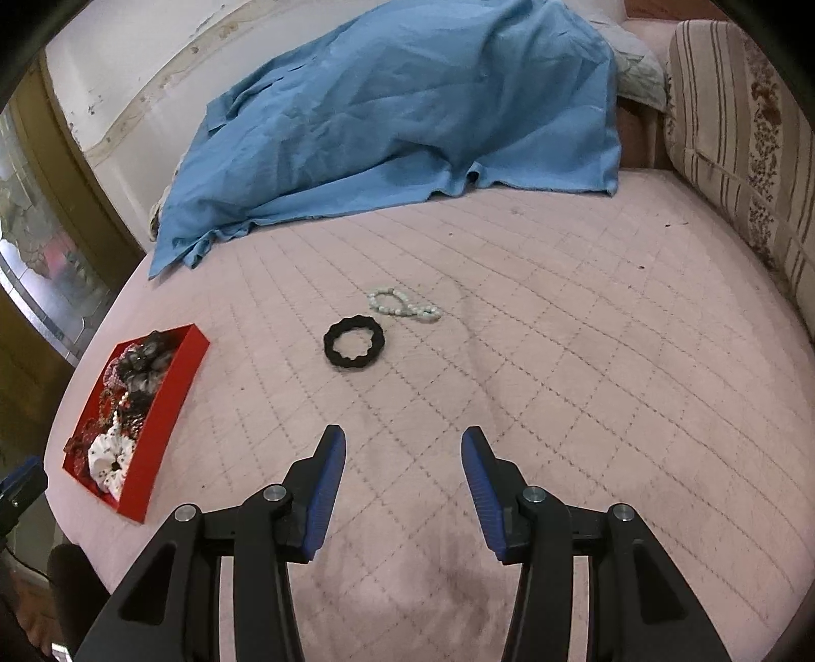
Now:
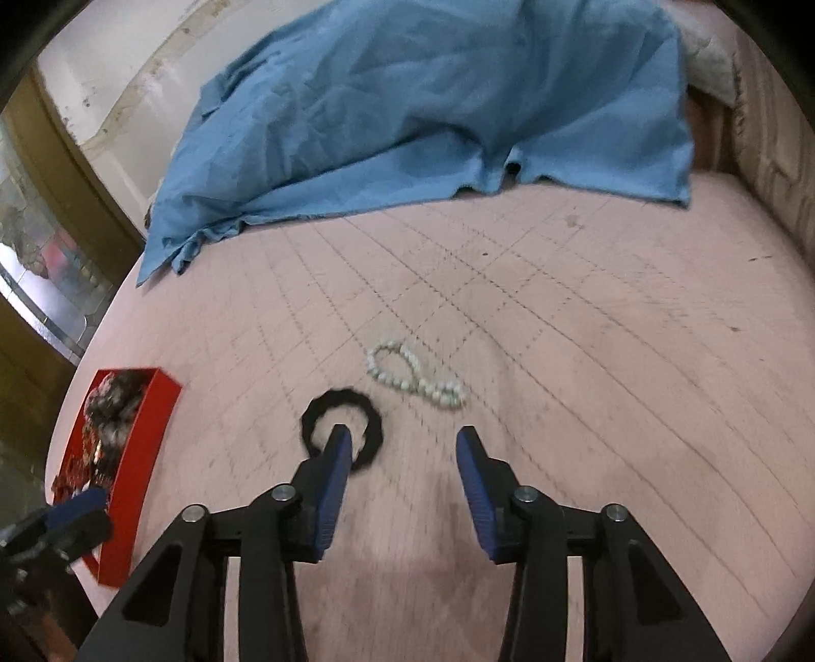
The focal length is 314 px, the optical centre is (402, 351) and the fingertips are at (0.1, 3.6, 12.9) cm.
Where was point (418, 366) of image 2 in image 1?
[406, 300]
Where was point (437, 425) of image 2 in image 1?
[421, 331]
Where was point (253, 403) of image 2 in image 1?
[280, 340]
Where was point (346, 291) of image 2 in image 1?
[351, 263]
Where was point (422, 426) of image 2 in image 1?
[410, 334]
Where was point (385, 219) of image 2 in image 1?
[376, 217]
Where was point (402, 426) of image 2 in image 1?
[397, 335]
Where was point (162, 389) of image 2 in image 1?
[194, 343]
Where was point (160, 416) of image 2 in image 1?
[191, 364]
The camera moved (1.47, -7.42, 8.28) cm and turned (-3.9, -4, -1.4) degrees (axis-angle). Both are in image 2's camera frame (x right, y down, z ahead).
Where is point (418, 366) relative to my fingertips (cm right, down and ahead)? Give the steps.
Same point in image 1: (406, 300)
Lens distortion: small
Corrected for the turn = (406, 300) rotated by (3.9, 4, 1.4) degrees = (430, 278)
Parallax in y = 278 - 366 = -88 px
Pixels from centre = 278 - 351 = -73 px
Depth = (focal length × move down - pixels from centre × move ahead) / parallax = (314 × (-7.42) - (-73) × 8.28) / (-88) = (-2329.88 - (-604.44)) / (-88) = -1725.44 / (-88) = 19.6 cm
Right of the camera = (x - centre x) × depth / focal length = (418 - 402) × 19.6 / 314 = 1.0 cm
Down from the camera = (y - centre y) × depth / focal length = (366 - 351) × 19.6 / 314 = 0.9 cm
From the fingertips = (right, down, depth) - fingertips = (1.0, 0.9, 19.6) - (0.1, 3.6, 12.9) = (0.9, -2.7, 6.7) cm
Would closing now pinch that exact spot? no
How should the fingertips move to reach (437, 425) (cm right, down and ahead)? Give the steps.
Same point in image 1: (421, 331)
Lens distortion: small
Corrected for the turn = (421, 331) rotated by (3.9, 4, 1.4) degrees = (444, 310)
Parallax in y = 310 - 425 = -115 px
Pixels from centre = 310 - 351 = -41 px
Depth = (focal length × move down - pixels from centre × move ahead) / parallax = (314 × (-7.42) - (-41) × 8.28) / (-115) = (-2329.88 - (-339.48)) / (-115) = -1990.4 / (-115) = 17.3 cm
Right of the camera = (x - centre x) × depth / focal length = (437 - 402) × 17.3 / 314 = 1.9 cm
Down from the camera = (y - centre y) × depth / focal length = (425 - 351) × 17.3 / 314 = 4.1 cm
From the fingertips = (right, down, depth) - fingertips = (1.9, 4.1, 17.3) - (0.1, 3.6, 12.9) = (1.8, 0.5, 4.4) cm
Would closing now pinch that exact spot? no
